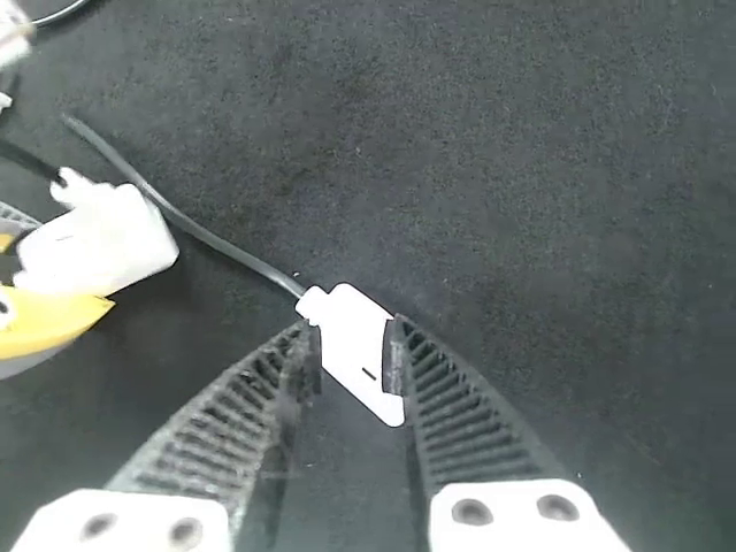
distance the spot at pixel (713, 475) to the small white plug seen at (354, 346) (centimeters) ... 14
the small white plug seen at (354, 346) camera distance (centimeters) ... 19
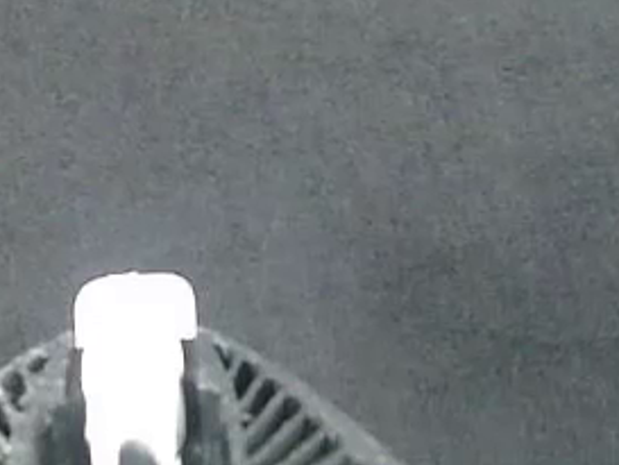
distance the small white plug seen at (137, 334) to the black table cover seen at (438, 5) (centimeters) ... 17
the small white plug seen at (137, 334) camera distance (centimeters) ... 13
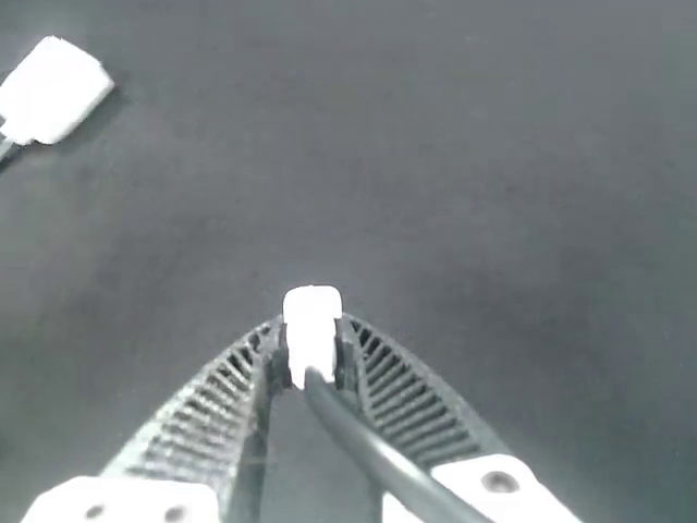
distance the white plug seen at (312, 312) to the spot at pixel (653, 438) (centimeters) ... 18
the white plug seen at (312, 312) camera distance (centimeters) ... 13
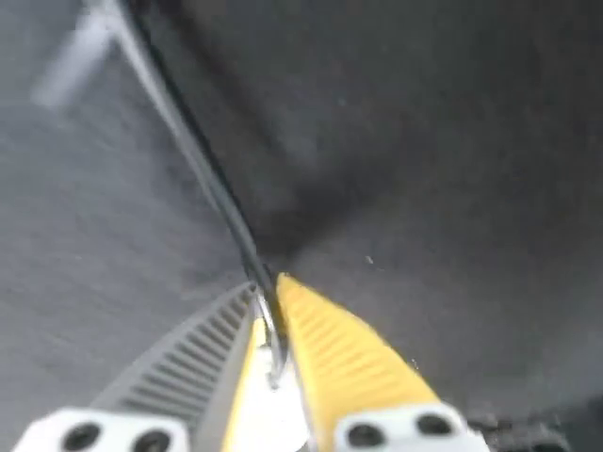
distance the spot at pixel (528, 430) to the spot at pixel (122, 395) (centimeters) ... 26
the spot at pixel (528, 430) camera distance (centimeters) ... 25
